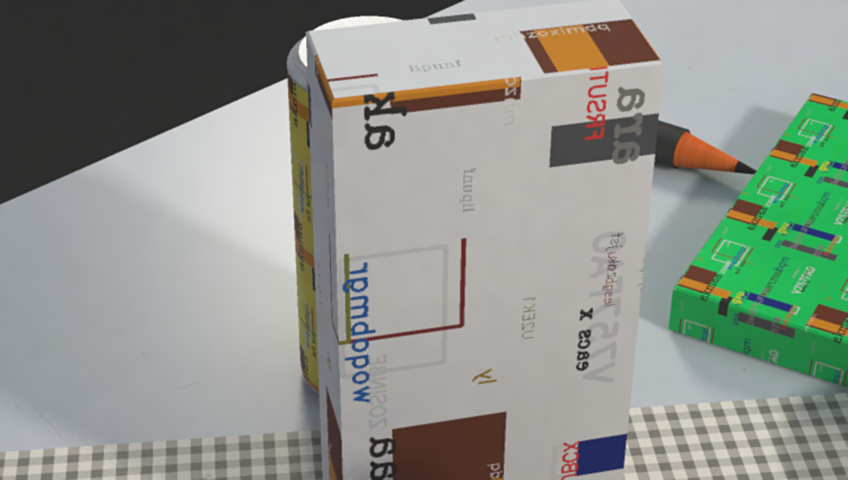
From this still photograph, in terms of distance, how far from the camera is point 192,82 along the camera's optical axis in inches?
79.95

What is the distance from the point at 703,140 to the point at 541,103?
31.3 cm

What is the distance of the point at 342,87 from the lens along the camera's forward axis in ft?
1.50

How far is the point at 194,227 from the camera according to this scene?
71.1 centimetres

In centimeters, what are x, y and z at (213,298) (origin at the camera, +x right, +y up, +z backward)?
(-8.1, -2.3, -67.2)

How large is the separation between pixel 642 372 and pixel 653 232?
0.296 feet

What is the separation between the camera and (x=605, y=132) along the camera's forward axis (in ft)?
1.57

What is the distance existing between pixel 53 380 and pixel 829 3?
449 millimetres

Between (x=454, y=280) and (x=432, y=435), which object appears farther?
(x=432, y=435)

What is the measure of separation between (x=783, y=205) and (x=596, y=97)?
0.783 ft

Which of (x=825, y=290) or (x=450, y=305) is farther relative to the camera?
(x=825, y=290)

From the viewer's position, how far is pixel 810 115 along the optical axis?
0.74 m

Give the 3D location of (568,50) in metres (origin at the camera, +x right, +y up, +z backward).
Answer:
(0.040, 0.052, -0.475)

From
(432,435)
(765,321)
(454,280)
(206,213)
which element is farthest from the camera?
(206,213)

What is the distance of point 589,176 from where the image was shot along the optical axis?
1.597 ft

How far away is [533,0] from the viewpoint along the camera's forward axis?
0.87m

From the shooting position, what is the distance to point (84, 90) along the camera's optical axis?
2.01 m

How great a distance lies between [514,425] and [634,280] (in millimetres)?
61

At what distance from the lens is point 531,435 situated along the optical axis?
1.769 feet

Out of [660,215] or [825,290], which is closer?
[825,290]

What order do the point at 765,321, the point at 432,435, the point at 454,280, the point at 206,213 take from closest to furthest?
the point at 454,280
the point at 432,435
the point at 765,321
the point at 206,213

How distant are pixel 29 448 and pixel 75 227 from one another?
133 millimetres

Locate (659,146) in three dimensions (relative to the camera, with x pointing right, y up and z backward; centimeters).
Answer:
(10.0, 4.0, -74.0)
